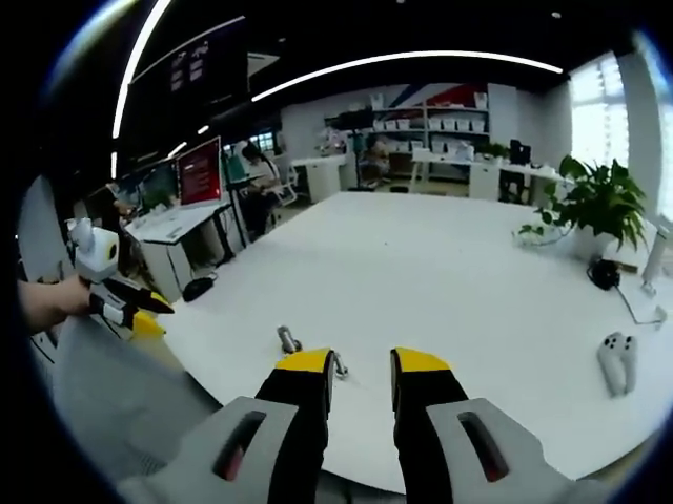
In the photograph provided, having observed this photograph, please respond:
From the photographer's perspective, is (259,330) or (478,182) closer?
(259,330)

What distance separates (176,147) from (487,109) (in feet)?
24.842

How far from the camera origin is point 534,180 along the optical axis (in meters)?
2.518

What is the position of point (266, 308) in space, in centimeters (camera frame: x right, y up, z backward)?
(-19.2, -12.4, -46.2)

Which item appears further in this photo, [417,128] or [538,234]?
[417,128]

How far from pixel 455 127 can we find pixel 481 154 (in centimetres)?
218.8

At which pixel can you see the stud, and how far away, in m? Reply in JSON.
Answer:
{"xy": [287, 339], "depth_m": 0.320}

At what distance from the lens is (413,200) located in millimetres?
1035

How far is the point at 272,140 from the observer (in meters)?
5.457

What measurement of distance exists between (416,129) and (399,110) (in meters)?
0.706

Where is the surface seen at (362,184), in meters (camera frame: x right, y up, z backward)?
(0.205, 1.441, -4.553)

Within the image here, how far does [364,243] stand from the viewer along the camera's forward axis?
2.271 feet

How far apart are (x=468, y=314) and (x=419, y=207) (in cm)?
64.3

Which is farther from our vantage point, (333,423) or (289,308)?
(289,308)

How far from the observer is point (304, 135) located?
19.292ft

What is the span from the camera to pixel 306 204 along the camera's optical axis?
409.6cm

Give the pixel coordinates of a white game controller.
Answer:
[614, 360]

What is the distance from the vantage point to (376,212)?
3.023 feet

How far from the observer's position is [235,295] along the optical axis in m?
0.510
